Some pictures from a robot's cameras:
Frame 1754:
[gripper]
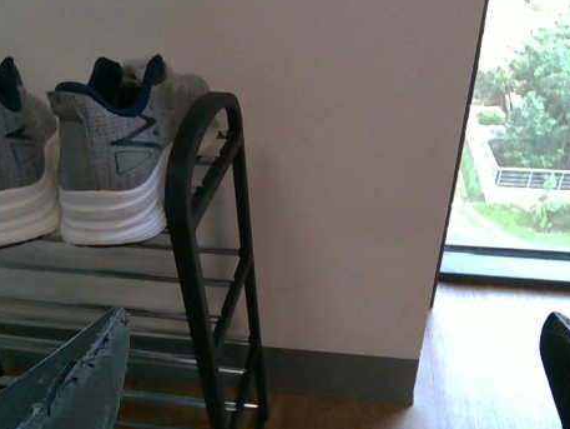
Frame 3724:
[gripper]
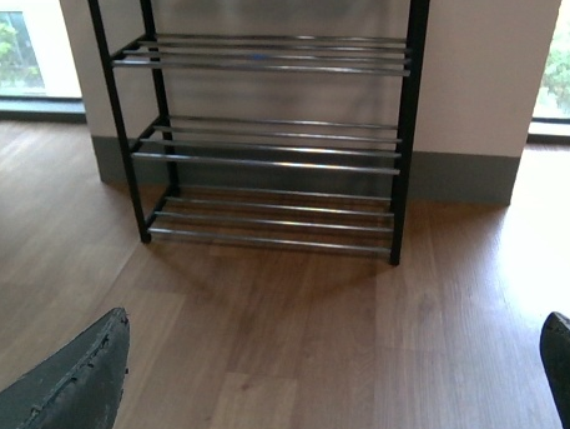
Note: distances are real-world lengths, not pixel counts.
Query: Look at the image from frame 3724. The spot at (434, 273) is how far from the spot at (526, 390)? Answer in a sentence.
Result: My estimate is 10.5 inches.
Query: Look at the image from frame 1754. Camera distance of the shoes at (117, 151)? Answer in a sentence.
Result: It's roughly 13.9 inches from the lens.
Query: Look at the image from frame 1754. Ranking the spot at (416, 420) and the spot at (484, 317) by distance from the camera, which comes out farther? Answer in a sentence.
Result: I think the spot at (484, 317).
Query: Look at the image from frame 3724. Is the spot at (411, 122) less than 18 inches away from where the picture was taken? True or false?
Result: false
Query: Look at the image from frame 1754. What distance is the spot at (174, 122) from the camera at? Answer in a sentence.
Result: The spot at (174, 122) sits about 15.3 inches away.
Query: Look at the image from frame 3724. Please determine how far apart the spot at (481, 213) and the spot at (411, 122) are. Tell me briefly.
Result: 14.2 inches or so.
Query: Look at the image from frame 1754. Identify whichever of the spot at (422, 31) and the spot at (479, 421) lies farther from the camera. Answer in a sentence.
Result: The spot at (479, 421) is the farther one.
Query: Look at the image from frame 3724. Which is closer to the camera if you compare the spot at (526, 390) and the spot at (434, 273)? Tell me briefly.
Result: Going with the spot at (526, 390).
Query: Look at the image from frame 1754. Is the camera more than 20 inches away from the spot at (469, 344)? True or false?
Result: true
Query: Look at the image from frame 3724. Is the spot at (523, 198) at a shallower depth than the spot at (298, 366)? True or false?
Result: false
